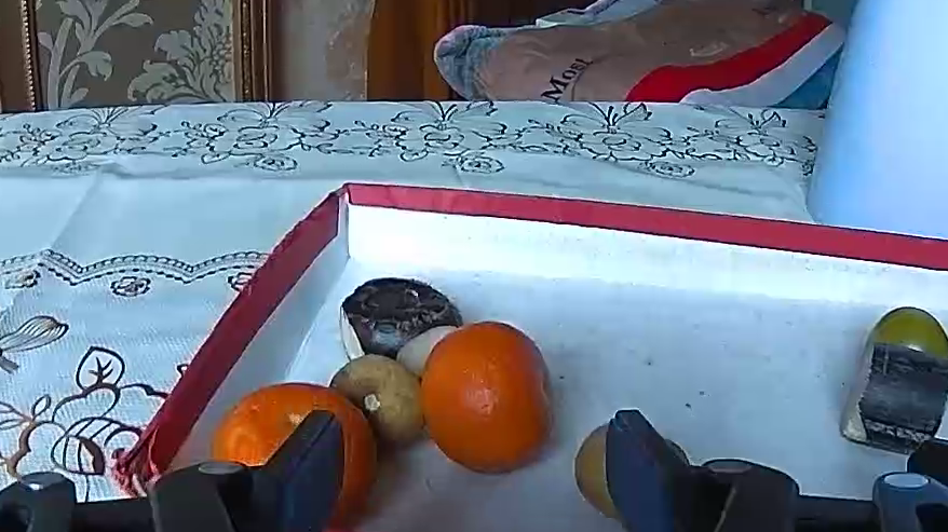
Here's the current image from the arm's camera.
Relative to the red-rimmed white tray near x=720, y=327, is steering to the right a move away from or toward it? toward
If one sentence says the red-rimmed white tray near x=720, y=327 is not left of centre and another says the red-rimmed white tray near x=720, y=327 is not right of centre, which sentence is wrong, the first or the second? the second
